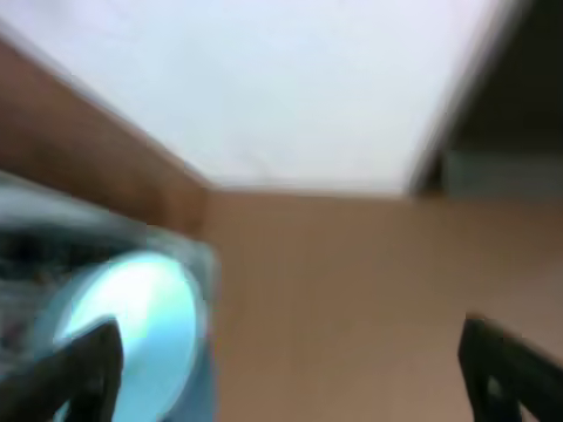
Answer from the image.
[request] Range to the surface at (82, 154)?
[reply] 38.6 cm
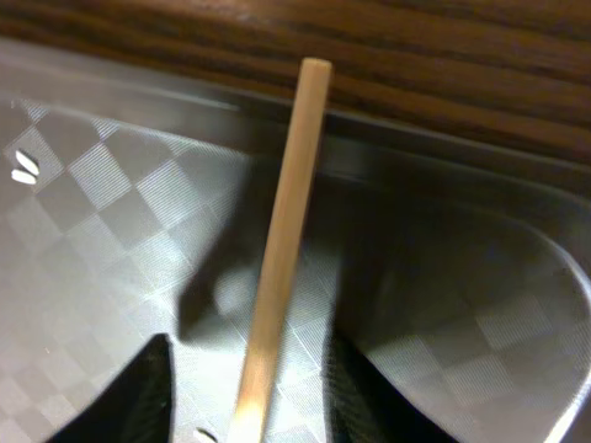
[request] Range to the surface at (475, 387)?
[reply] 10.0 cm
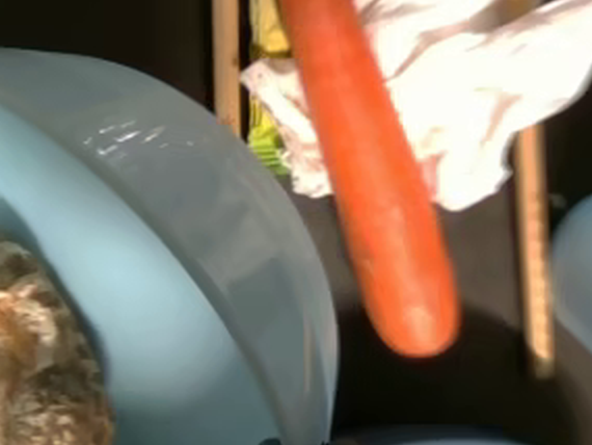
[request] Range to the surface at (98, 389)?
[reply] 13.9 cm
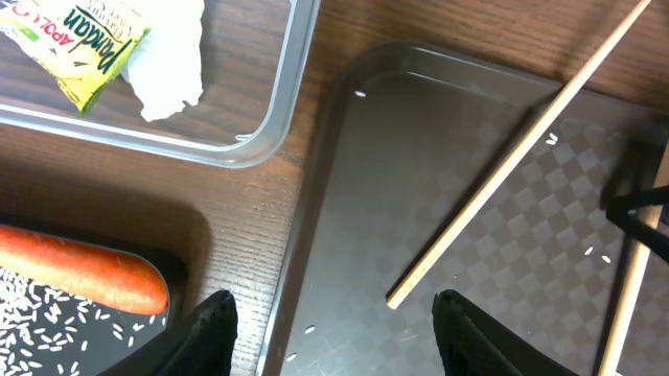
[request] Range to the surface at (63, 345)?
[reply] 20.5 cm
